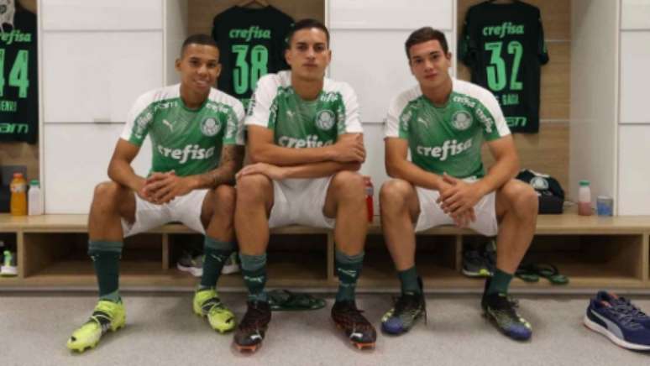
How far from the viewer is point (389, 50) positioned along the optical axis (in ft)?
9.07

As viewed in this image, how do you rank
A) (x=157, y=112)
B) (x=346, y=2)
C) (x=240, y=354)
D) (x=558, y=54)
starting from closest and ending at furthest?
(x=240, y=354) < (x=157, y=112) < (x=346, y=2) < (x=558, y=54)

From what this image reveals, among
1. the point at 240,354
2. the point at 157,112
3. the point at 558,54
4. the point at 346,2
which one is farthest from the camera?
the point at 558,54

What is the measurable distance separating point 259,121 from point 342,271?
67 cm

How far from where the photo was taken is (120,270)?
2570mm

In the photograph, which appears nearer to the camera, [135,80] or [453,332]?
[453,332]

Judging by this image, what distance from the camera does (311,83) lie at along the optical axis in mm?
2150

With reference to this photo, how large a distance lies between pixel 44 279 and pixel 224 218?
103 centimetres

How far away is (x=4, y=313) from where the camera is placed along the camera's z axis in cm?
221

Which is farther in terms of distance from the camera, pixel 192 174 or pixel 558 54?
pixel 558 54

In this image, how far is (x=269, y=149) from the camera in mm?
2064

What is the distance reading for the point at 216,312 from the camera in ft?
6.67

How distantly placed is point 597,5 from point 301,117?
1864mm

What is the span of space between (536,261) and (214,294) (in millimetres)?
1663

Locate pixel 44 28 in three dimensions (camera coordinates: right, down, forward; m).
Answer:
(-1.46, -0.80, 2.77)

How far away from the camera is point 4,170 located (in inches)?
127

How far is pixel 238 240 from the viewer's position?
77.0 inches

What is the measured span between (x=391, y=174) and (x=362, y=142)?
201mm

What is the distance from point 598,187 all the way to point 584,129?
0.38 m

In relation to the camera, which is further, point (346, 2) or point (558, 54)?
point (558, 54)

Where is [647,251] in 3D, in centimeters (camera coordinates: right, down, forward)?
(144, 31, 238)

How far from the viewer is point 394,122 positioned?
87.0 inches

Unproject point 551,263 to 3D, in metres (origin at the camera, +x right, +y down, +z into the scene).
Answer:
(1.16, 0.41, 2.72)
